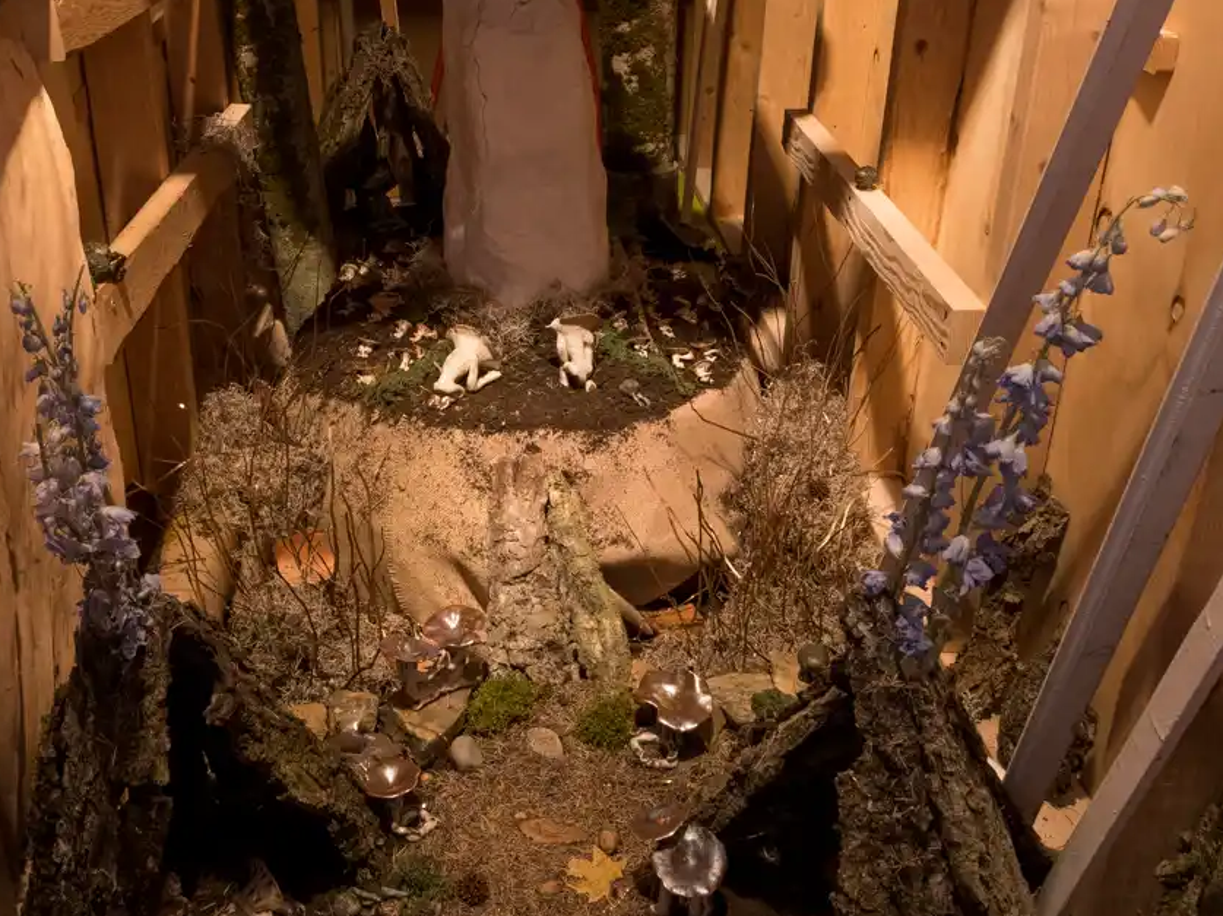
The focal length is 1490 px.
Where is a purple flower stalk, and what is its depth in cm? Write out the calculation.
Pixel: (994, 447)
Edges: (900, 646), (1174, 184)
Size in pixels = sqrt((1174 - 900)^2 + (646 - 184)^2) = 537 px
Actual size ≈ 49.8 cm
Distance from the camera = focal length * actual size / size in pixels = 1490 * 49.8 / 537 = 138.2 cm
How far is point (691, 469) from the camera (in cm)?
218.5
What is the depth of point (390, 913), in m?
1.602
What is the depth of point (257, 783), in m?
1.574
